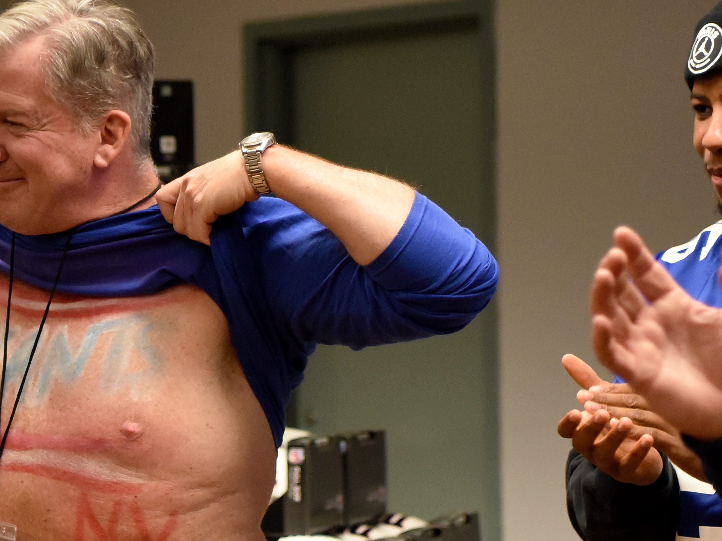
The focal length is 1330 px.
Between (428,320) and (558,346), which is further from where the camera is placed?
(558,346)

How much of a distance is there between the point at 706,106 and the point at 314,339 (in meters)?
0.65

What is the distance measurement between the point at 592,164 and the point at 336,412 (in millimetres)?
1515

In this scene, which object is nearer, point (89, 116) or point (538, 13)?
point (89, 116)

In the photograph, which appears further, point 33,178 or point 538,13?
point 538,13

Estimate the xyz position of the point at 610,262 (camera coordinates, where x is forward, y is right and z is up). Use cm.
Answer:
(106, 20, 1)

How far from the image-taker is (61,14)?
1.79 m

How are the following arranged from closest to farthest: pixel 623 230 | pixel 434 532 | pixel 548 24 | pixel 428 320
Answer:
pixel 623 230 < pixel 428 320 < pixel 434 532 < pixel 548 24

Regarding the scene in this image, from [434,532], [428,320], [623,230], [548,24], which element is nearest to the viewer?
[623,230]

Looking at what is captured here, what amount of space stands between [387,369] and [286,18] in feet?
4.67

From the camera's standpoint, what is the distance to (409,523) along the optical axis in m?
3.78

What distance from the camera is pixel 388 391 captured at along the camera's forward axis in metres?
5.14

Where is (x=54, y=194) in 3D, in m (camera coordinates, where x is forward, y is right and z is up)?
(1.77, -0.41, 0.10)

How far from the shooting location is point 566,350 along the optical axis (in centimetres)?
453

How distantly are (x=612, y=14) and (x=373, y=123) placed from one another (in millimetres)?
1119

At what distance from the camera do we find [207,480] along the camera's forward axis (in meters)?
1.69

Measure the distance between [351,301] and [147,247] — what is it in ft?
0.98

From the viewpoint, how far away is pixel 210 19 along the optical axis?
17.8 feet

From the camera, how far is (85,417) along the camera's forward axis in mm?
1714

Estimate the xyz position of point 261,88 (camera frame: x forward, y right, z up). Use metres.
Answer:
(5.32, -0.40, 0.73)

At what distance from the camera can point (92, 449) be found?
1704 mm

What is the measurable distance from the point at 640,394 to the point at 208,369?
770 mm

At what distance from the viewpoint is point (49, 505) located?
172 cm
